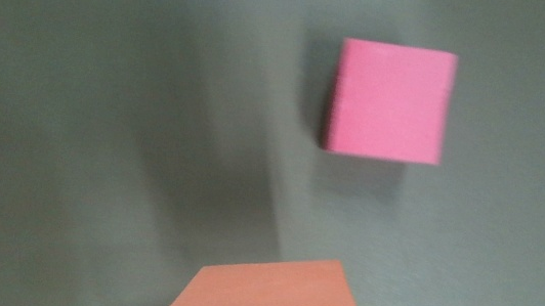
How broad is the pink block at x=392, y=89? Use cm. roughly 6.0 cm
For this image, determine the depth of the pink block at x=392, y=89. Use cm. roughly 21.1 cm
